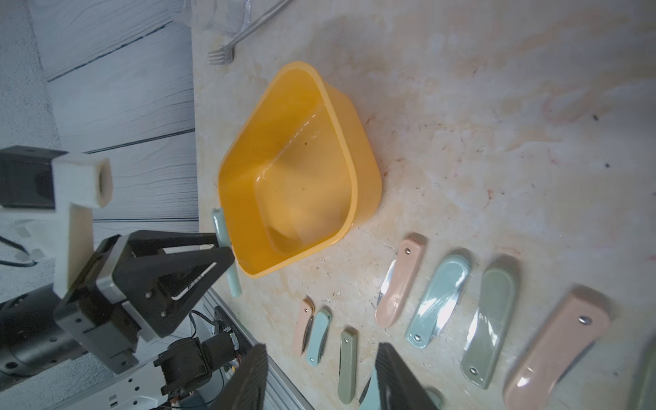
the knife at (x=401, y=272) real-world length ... 10 centimetres
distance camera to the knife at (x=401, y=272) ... 22 centimetres
